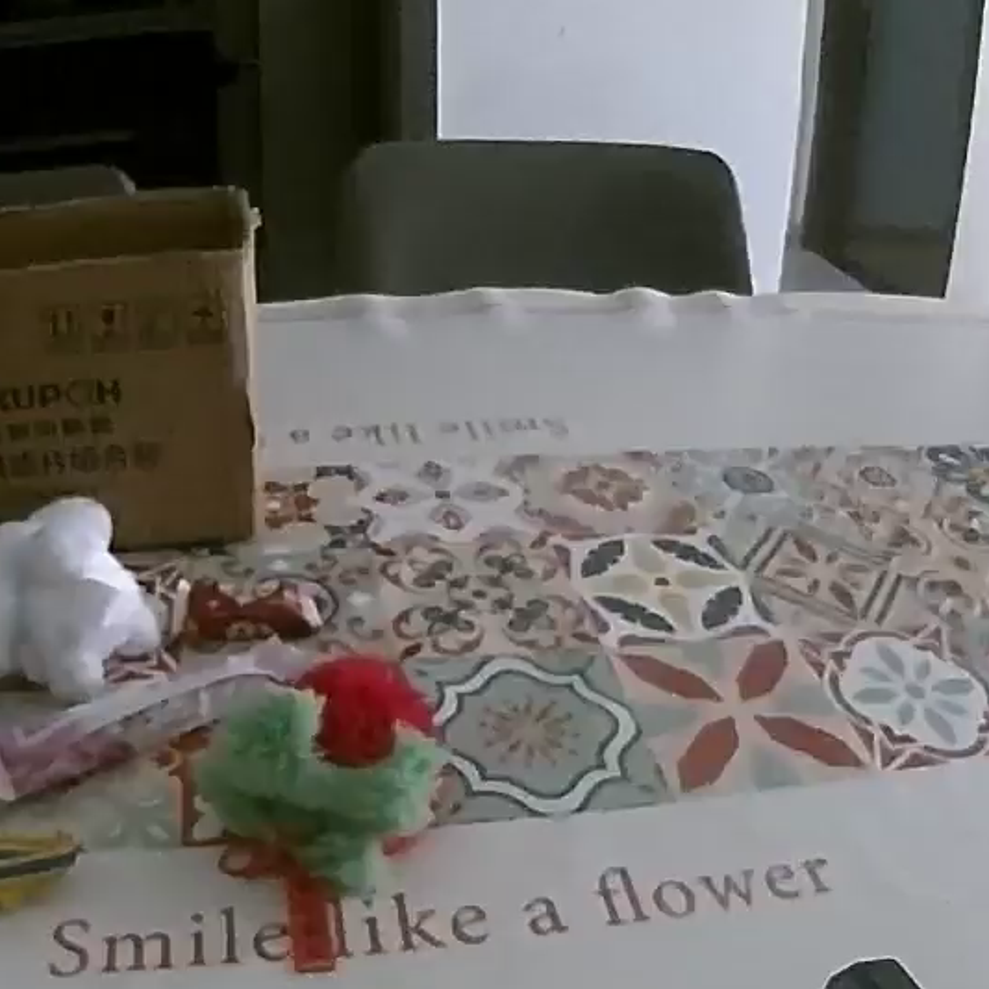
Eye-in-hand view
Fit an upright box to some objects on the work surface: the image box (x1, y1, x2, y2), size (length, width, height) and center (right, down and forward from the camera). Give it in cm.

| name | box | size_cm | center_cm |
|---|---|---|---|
| green and red plush toy | [194, 656, 444, 972] | [7.1, 5.6, 6.5] | [-5.2, 10.1, 35.9] |

